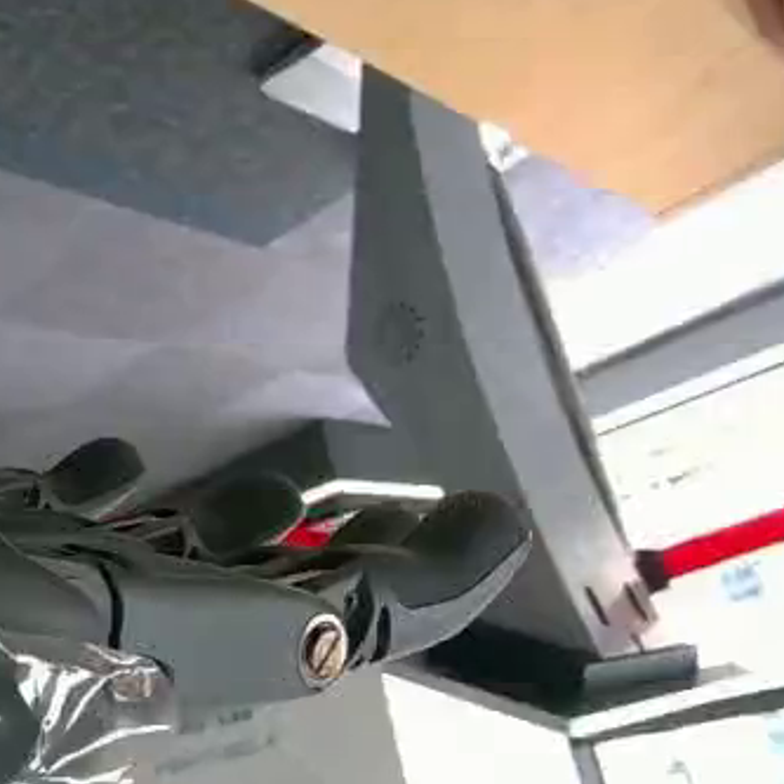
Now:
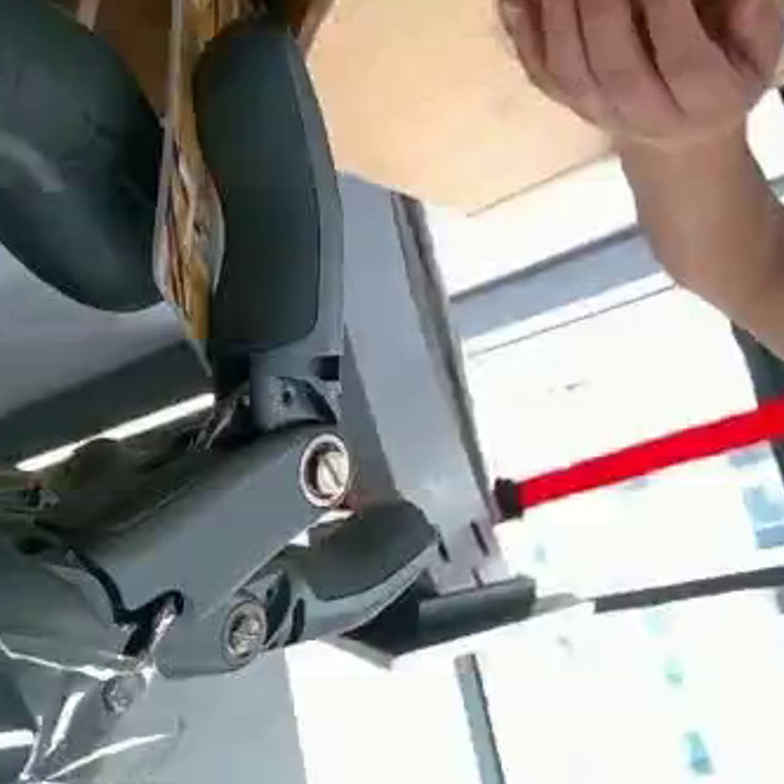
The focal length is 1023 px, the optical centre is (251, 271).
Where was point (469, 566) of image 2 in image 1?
[628, 630]
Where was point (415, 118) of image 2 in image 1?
[624, 94]
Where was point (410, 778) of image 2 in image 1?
out of view
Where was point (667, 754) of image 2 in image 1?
out of view
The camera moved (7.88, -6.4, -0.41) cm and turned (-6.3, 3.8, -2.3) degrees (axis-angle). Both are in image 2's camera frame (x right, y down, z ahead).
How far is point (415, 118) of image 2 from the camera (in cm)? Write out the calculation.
Match in image 1: (624, 94)
Lens distortion: small
Without the rotation = (624, 94) rotated by (6.3, -3.8, 2.3) degrees = (566, -5)
Shift in x = 566 - 415 = 151 px
Pixels from centre = 566 - 251 = 315 px
Depth = (focal length * move right - pixels from centre * move ahead) / shift = (1023 * 7.88 - 315 * (-0.41)) / 151 = (8061.24 - (-129.15)) / 151 = 8190.39 / 151 = 54.2 cm
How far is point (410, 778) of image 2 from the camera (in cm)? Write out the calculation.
Match in image 1: out of view, so can't triangulate
Depth ~ 346.9 cm
